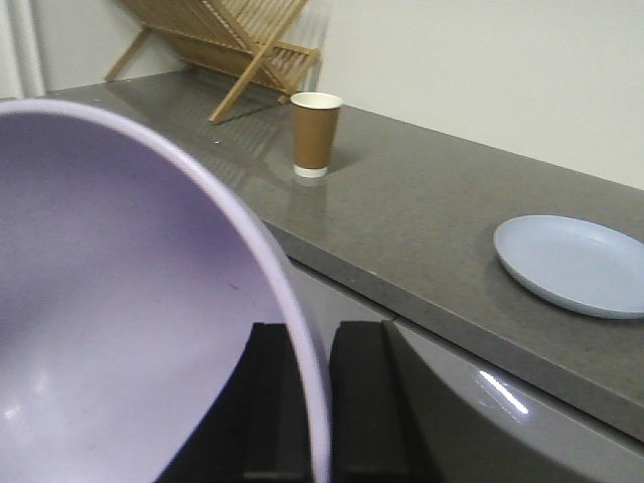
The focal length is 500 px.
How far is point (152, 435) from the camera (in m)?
0.152
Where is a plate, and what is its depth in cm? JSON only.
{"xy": [578, 264], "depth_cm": 68.2}
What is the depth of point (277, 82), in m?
1.213
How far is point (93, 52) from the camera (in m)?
1.264
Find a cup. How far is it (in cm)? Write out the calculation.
Pixel: (316, 110)
Edge pixels: (316, 93), (316, 177)
Size in pixels = 177 − 93 = 84 px
Actual size ≈ 14.9 cm
Depth = focal length × actual size / size in pixels = 500 × 14.9 / 84 = 88.7 cm
